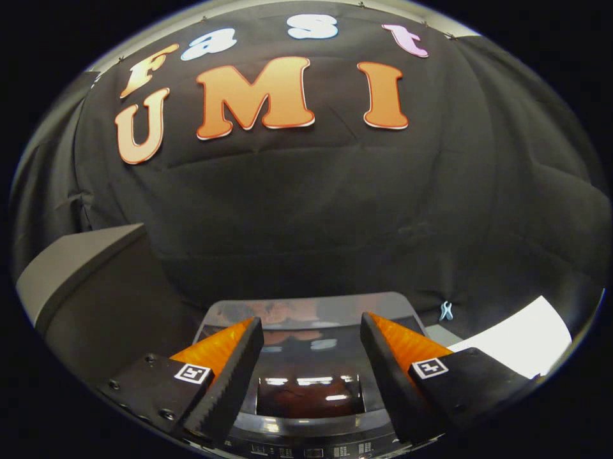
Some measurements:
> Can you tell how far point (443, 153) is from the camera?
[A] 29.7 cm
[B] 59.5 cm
B
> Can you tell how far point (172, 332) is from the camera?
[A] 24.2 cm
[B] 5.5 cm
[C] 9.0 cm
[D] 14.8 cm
A
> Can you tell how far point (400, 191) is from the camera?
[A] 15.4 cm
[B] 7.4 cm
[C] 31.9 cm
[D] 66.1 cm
D
